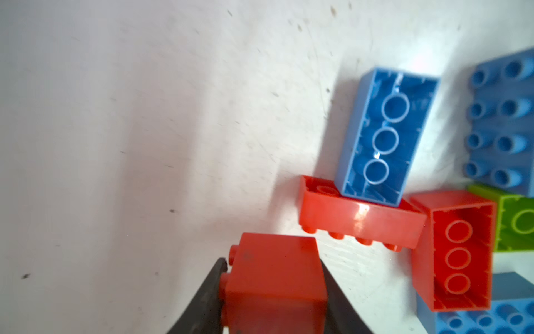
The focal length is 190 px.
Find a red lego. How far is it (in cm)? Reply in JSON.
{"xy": [453, 253], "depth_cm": 10.9}
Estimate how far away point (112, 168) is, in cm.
14.6
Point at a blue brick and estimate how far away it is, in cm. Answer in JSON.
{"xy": [395, 95], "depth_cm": 9.5}
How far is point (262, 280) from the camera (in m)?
0.072
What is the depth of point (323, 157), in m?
0.126
